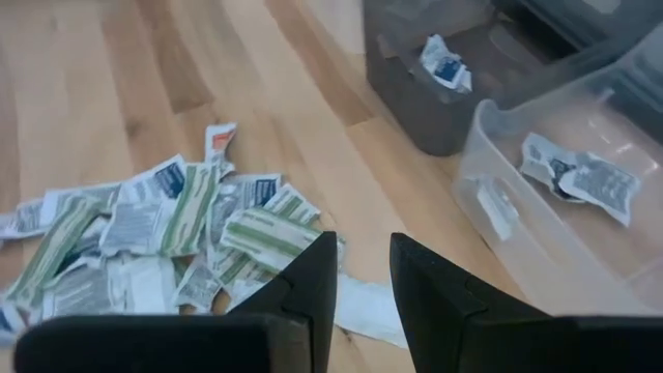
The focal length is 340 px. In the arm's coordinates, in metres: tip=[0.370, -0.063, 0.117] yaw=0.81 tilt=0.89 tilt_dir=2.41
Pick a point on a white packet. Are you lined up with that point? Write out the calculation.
White packet: pixel (220, 134)
Going straight down, the gripper lands at: (354, 315)
Offset right in the picture ≈ -0.111 m
Offset up in the picture ≈ 0.147 m
Picture right, in the arm's axes = (cos(yaw), sin(yaw)) = (cos(0.81), sin(0.81)) = (0.689, 0.724)
Picture up, in the arm's axes = (-sin(yaw), cos(yaw)) = (-0.724, 0.689)
Move = offset right × picture right + offset up × picture up = -0.111 × (0.689, 0.724) + 0.147 × (-0.724, 0.689) = (-0.183, 0.021) m
New position = tip + move = (0.370, -0.063) + (-0.183, 0.021) = (0.187, -0.042) m
Length of the move = √((-0.183)² + 0.021²) = 0.184 m
Lined up (within 0.02 m)? 0.184 ≥ 0.02, so no
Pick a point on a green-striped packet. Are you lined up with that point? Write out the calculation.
Green-striped packet: pixel (84, 207)
Going straight down, the gripper lands at: (354, 315)
Offset right in the picture ≈ -0.200 m
Offset up in the picture ≈ 0.074 m
Picture right, in the arm's axes = (cos(yaw), sin(yaw)) = (cos(0.81), sin(0.81)) = (0.689, 0.724)
Picture up, in the arm's axes = (-sin(yaw), cos(yaw)) = (-0.724, 0.689)
Move = offset right × picture right + offset up × picture up = -0.200 × (0.689, 0.724) + 0.074 × (-0.724, 0.689) = (-0.191, -0.094) m
New position = tip + move = (0.370, -0.063) + (-0.191, -0.094) = (0.179, -0.157) m
Length of the move = √((-0.191)² + (-0.094)²) = 0.213 m
Lined up (within 0.02 m)? 0.213 ≥ 0.02, so no
